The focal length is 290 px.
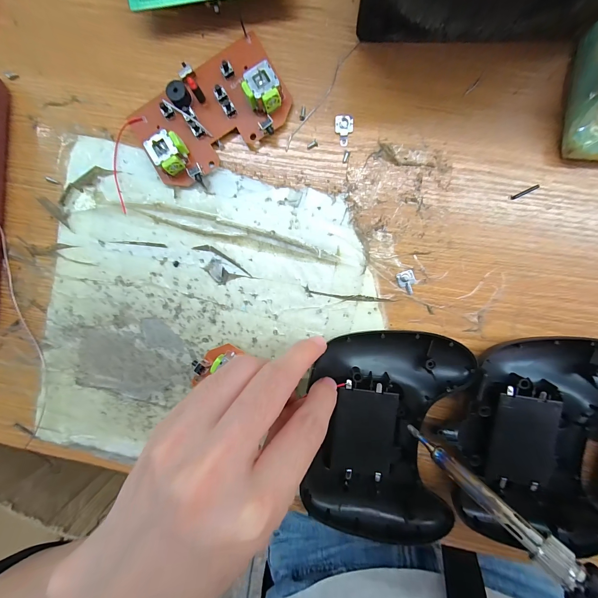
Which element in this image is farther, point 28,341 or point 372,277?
point 28,341

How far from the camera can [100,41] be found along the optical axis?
0.581ft

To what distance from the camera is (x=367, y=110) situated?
0.555 ft

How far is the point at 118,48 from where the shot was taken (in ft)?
0.579

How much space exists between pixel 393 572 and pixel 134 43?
0.419 m

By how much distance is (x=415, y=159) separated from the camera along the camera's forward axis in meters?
0.170

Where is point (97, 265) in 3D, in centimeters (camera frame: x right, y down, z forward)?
(-13.1, -2.2, 18.7)

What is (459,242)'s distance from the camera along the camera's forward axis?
17.2 cm

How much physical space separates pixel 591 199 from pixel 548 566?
18.1cm

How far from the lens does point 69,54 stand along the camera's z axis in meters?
0.179

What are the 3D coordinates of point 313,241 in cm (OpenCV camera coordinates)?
(0.9, -3.5, 17.6)

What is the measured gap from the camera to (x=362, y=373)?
6.82 inches

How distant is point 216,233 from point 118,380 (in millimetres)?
118

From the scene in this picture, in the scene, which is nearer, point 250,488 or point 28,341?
point 250,488

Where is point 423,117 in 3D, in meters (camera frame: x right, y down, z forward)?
(0.072, -0.105, 0.167)

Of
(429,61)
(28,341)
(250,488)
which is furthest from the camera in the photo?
(28,341)

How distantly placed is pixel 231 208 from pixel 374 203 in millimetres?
87

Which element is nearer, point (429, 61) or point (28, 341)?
point (429, 61)

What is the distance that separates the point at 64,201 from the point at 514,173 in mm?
275

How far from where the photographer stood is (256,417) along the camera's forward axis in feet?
0.358

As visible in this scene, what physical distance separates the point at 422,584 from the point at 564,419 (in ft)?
0.554

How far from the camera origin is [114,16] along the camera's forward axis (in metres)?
0.175

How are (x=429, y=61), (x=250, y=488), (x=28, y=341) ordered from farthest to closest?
(x=28, y=341) > (x=429, y=61) > (x=250, y=488)
